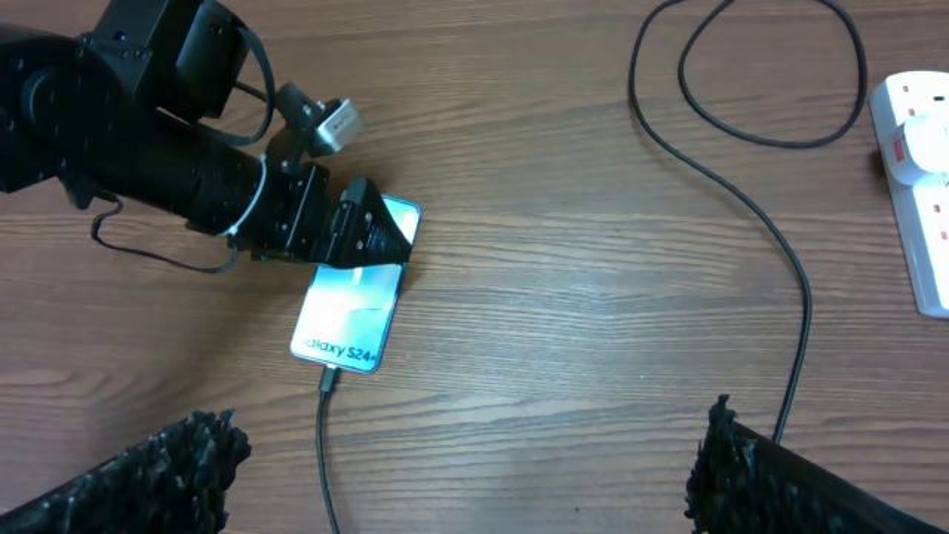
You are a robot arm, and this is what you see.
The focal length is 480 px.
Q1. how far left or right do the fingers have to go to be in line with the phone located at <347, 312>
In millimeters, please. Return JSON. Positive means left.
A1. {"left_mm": 111}

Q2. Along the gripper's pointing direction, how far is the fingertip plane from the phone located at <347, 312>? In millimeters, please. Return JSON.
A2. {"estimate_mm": 300}

